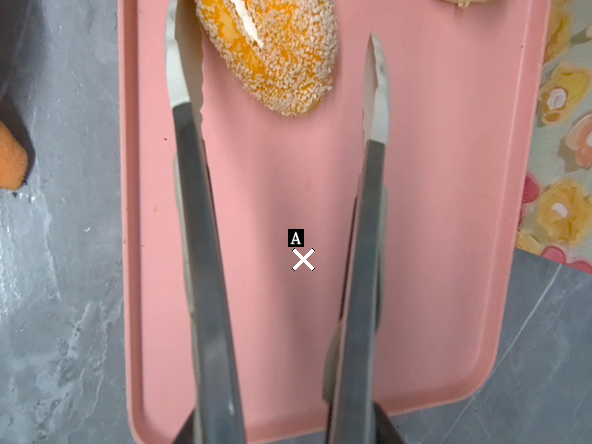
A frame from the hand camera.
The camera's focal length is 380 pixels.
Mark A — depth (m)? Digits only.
0.243
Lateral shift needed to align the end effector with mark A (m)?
right 0.015
